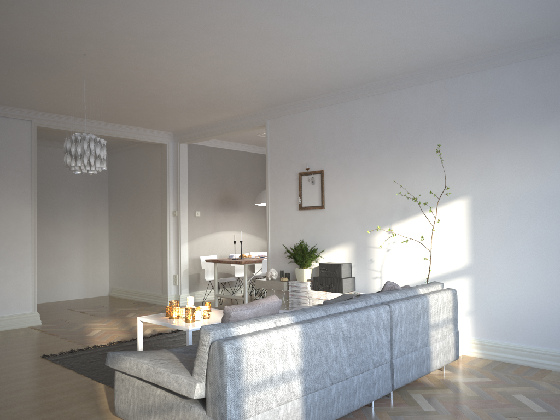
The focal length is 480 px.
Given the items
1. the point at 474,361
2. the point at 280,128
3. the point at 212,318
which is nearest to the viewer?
the point at 212,318

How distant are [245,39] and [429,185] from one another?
2292 mm

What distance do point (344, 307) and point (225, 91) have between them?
3.29 m

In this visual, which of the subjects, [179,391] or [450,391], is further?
[450,391]

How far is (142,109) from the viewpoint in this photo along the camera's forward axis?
20.7ft

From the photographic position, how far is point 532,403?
3.31 metres

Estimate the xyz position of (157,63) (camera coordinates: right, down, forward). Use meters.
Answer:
(-1.15, -1.45, 4.55)

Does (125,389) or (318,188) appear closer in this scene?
(125,389)

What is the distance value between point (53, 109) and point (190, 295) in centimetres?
345

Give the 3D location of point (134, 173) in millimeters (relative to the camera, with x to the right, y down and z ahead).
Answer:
(-2556, -775, 8537)

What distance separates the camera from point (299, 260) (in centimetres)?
571

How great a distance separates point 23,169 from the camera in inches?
246

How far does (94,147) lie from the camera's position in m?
4.24

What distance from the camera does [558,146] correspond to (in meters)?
4.08

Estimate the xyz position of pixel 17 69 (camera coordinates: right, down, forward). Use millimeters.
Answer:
(-2532, -1431, 4673)

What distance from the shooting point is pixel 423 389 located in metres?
3.63

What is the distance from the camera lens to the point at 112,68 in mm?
4675

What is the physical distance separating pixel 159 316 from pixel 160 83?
255cm

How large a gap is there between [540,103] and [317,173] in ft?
8.17

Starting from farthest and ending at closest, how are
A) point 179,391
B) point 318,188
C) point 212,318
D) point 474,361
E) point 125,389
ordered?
point 318,188 → point 474,361 → point 212,318 → point 125,389 → point 179,391

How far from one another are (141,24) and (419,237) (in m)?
3.24

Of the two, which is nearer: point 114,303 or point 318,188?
point 318,188

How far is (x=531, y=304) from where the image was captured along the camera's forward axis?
13.8 ft
